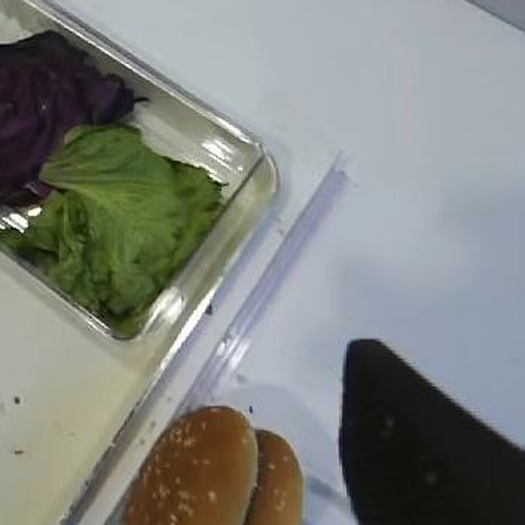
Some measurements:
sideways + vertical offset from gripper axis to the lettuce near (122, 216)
left by 0.020 m / down by 0.085 m
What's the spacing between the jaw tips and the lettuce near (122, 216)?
0.284 m
